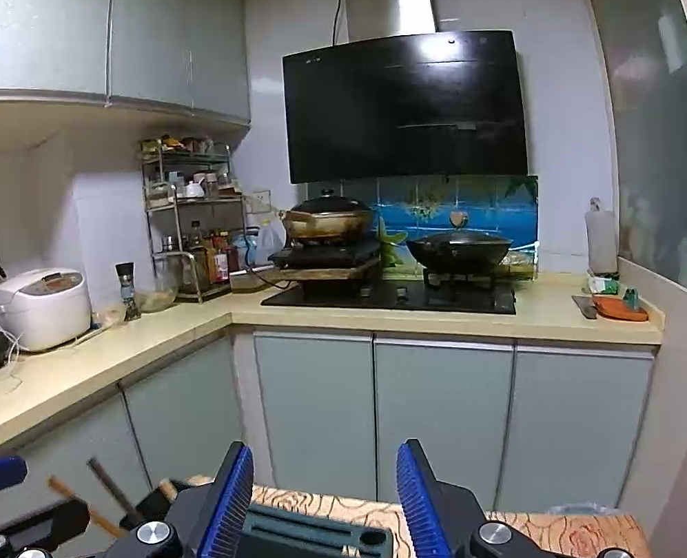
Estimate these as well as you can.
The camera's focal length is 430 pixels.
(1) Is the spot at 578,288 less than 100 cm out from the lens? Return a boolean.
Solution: False
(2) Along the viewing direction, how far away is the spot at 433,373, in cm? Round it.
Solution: 106 cm
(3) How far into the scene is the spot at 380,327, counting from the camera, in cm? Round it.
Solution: 109 cm
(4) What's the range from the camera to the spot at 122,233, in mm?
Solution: 1306 mm
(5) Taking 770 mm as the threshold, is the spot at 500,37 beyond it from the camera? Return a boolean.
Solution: True
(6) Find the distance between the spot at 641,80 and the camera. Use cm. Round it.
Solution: 87 cm
